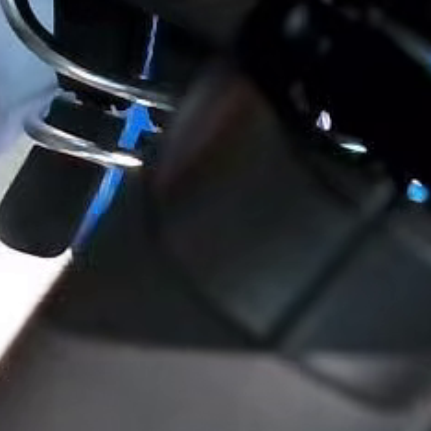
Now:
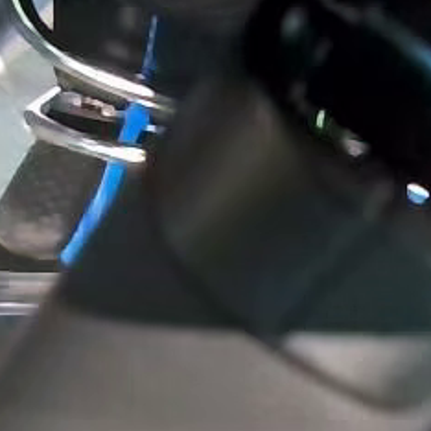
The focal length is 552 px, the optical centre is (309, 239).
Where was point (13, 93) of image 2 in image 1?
hidden
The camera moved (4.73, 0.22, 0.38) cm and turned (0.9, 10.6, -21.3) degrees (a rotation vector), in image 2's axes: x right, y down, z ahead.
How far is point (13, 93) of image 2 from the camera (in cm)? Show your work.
Same point in image 1: hidden, so can't triangulate
Estimated depth ~ 53.3 cm
